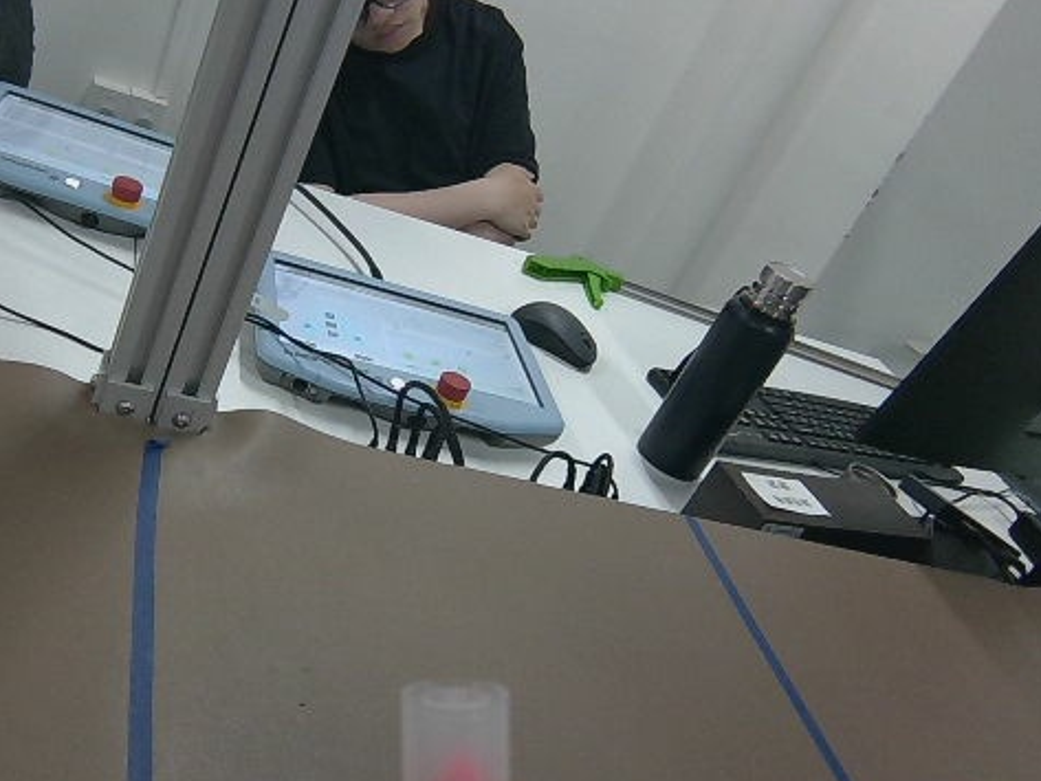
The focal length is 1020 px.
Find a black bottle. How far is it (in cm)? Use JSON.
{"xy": [744, 344], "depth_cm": 95.7}
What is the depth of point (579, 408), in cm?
107.4
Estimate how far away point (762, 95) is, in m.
2.48
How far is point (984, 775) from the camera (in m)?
0.63
